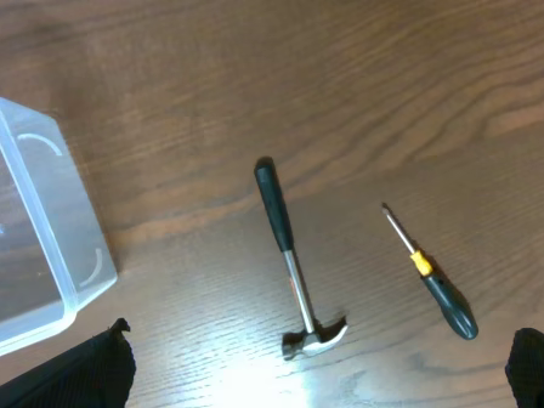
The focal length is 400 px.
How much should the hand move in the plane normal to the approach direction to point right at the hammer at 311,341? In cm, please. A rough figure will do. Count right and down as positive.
-1, 19
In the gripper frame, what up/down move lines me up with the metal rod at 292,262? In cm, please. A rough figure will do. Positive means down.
12
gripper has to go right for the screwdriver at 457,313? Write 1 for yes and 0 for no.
1
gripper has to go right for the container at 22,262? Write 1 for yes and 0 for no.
0
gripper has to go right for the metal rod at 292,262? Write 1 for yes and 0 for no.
0
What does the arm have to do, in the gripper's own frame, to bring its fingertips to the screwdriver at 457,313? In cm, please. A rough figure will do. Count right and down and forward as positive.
13, 17, 23
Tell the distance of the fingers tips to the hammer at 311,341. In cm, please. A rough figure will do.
29
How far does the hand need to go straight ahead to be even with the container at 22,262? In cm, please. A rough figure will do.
24
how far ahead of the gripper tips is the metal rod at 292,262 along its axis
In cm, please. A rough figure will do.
25
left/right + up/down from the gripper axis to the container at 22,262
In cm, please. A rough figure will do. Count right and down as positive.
-27, 12
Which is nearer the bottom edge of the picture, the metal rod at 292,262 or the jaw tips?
the jaw tips
